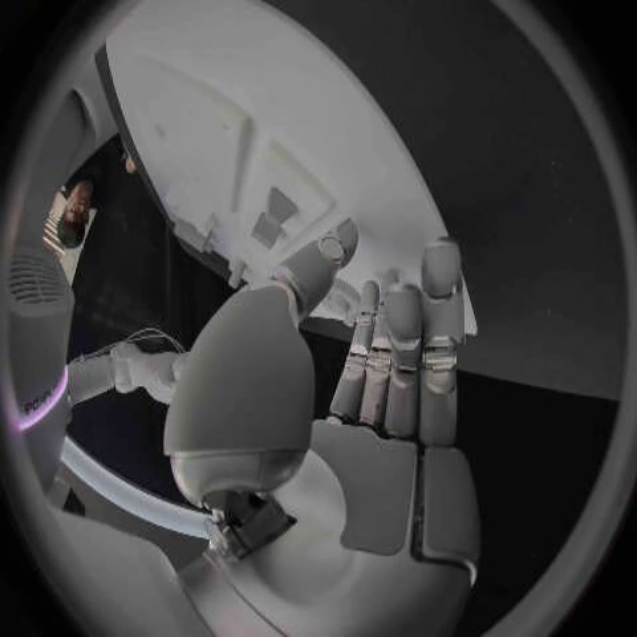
Question: How far from the camera would you say point x=199, y=161 is?
1: 4.3 inches
2: 2.2 inches
3: 8.4 inches
Answer: 1

Question: Please give distance of point x=358, y=146 from point x=185, y=201.
1: 4.5 inches
2: 8.7 inches
Answer: 2

Question: Please compare point x=427, y=193 and point x=185, y=201 and say which is nearer to the camera.
1: point x=427, y=193
2: point x=185, y=201
Answer: 1

Question: Checking: how far is point x=426, y=223 from point x=414, y=155?
1: 2.2 inches
2: 3.5 inches
3: 5.5 inches
4: 1.4 inches
Answer: 4

Question: Which is nearer in depth, point x=414, y=155 or point x=471, y=340?
1: point x=471, y=340
2: point x=414, y=155
Answer: 2

